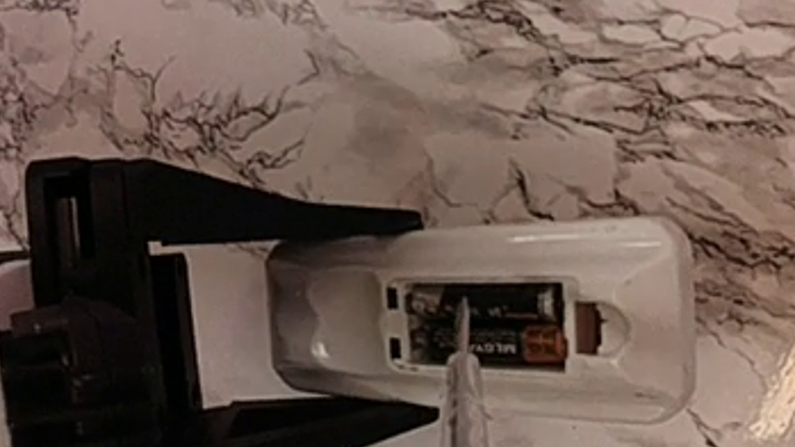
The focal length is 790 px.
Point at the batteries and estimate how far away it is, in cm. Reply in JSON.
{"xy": [504, 322], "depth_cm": 19.1}
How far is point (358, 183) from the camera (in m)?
0.334
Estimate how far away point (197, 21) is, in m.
0.411
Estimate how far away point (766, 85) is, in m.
0.279
